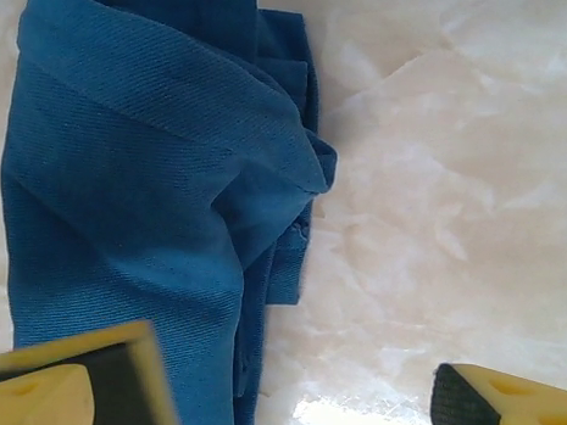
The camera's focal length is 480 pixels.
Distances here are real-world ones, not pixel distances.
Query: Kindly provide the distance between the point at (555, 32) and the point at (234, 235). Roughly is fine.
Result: 153 mm
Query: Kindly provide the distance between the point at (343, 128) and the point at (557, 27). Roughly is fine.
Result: 96 mm
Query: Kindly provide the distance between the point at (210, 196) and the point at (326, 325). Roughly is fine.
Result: 112 mm
